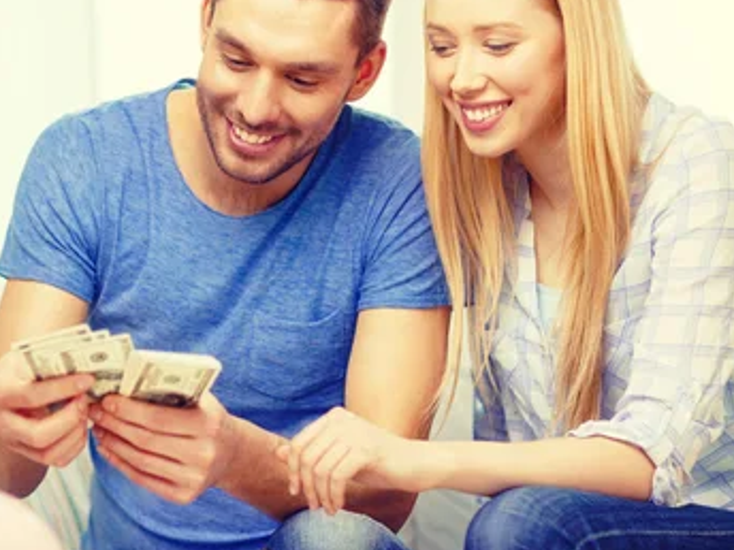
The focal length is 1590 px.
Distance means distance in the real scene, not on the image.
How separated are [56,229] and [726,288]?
33.6 inches

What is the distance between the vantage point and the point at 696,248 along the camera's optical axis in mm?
1788

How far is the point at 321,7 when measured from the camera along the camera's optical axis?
2.00m

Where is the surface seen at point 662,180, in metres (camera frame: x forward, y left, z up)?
(1.84, -0.34, 0.11)

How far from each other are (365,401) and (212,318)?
243 mm

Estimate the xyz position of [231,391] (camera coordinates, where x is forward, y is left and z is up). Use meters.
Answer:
(2.08, 0.18, -0.15)

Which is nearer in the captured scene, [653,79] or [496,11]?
[496,11]

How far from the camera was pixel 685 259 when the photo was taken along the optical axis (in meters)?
1.79

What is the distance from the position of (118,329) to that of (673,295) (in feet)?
2.45

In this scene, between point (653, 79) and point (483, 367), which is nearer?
point (483, 367)

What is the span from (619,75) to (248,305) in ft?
1.86

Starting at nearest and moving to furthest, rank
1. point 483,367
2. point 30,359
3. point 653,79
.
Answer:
1. point 30,359
2. point 483,367
3. point 653,79

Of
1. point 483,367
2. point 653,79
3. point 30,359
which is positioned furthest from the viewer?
point 653,79

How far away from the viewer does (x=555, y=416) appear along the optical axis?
192 centimetres

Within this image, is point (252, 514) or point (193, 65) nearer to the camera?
point (252, 514)

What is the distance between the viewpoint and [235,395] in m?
2.08

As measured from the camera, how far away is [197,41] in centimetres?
352

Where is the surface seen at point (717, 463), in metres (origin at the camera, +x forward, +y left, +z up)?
(1.87, -0.40, -0.22)

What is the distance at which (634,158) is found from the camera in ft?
6.20

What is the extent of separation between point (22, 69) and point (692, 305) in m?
2.22

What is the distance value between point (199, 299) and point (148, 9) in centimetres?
160

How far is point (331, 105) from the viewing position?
2.04 metres

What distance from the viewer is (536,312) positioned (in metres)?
1.96
